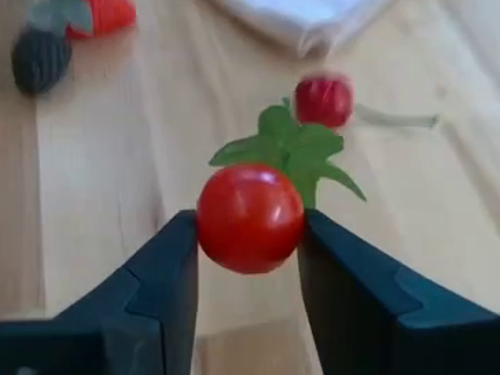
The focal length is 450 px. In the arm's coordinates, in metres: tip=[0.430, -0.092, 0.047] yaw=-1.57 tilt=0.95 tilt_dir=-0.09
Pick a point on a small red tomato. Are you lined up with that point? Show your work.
Small red tomato: pixel (250, 219)
Spot straight below the gripper: (255, 230)
Error right in the picture: about -0.005 m
Error up in the picture: about -0.005 m (as if seen from straight overhead; perspective puts the point's pixel above the landing spot)
Picture right, in the arm's axes = (cos(yaw), sin(yaw)) = (cos(-1.57), sin(-1.57)) = (0.001, -1.000)
Picture up, in the arm's axes = (-sin(yaw), cos(yaw)) = (1.000, 0.001)
Move = error right * picture right + error up * picture up = -0.005 * (0.001, -1.000) + (-0.005) * (1.000, 0.001) = (-0.005, 0.005) m
New position = tip + move = (0.430, -0.092) + (-0.005, 0.005) = (0.425, -0.087) m
Length of the move = sqrt((-0.005)^2 + 0.005^2) = 0.007 m
Lined up (within 0.02 m)? 0.007 < 0.02, so yes
